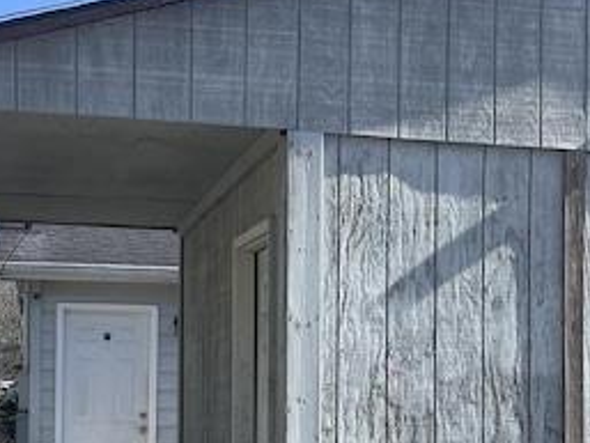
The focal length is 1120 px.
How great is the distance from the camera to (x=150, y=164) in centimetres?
526

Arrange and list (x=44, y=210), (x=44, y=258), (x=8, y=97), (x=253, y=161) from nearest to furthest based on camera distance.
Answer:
(x=8, y=97) < (x=253, y=161) < (x=44, y=210) < (x=44, y=258)

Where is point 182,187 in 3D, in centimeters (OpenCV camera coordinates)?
(-58, -17, 593)

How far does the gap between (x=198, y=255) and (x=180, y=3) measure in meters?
2.66

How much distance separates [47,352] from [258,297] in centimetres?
448

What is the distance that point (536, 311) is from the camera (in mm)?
4293

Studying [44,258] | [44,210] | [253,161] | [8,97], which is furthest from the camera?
[44,258]

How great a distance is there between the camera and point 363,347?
4.15 metres

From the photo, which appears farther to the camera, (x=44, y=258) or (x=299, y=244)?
(x=44, y=258)

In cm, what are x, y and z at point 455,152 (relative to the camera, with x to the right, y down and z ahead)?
(62, -26, 432)

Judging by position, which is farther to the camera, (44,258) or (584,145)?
(44,258)

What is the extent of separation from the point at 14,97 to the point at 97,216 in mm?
2840

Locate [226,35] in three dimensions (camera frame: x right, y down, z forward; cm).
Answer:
(-25, -68, 425)

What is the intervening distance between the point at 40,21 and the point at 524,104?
181 centimetres

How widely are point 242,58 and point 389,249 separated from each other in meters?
0.89

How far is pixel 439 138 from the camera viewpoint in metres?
4.29

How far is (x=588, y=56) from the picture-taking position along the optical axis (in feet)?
14.6

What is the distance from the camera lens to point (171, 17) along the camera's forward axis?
13.9ft

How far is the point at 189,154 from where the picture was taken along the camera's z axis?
5025 mm

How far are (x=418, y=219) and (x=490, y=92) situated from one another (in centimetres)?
57

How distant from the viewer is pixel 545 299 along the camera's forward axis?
4303 mm

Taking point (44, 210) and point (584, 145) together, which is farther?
point (44, 210)

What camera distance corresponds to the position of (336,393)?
4.10 m
